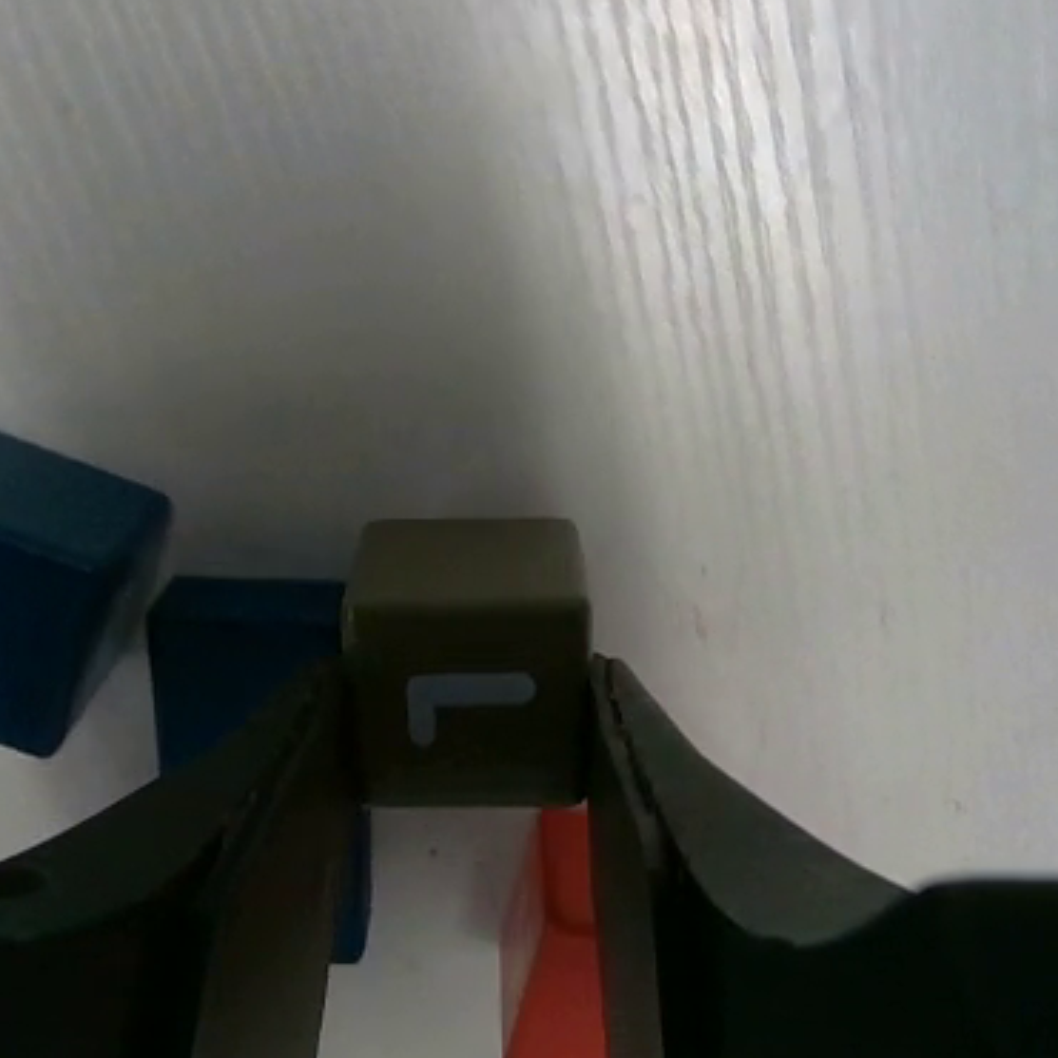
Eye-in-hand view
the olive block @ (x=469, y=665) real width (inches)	1
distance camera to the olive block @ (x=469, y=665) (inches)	5
